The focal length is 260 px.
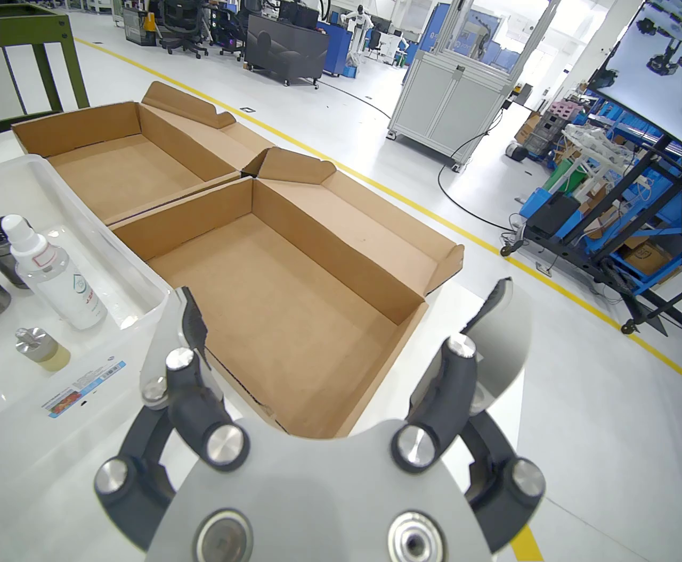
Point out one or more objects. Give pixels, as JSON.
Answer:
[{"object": "clear tray", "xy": [123, 255]}]

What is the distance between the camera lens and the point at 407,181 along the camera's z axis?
2196mm

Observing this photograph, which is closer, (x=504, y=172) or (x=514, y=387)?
(x=514, y=387)

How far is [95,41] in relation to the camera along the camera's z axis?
2.840 m

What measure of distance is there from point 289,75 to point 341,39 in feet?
5.347

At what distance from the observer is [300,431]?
0.843 ft

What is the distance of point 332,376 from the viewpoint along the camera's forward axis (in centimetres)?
30.4

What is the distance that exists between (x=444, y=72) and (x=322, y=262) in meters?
2.922

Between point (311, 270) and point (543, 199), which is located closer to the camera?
point (311, 270)

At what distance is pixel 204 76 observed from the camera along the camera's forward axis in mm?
2747

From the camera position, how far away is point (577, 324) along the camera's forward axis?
1.491 m

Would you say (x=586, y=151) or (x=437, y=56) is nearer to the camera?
(x=586, y=151)

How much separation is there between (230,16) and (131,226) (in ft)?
16.105

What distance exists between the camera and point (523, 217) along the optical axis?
2298 millimetres

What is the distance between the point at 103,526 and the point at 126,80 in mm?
3298

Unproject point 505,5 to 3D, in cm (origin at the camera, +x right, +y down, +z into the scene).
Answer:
(256.7, -395.8, 333.1)

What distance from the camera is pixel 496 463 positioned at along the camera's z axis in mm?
71

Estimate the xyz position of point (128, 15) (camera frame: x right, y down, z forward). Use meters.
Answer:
(-2.738, -3.441, 3.013)
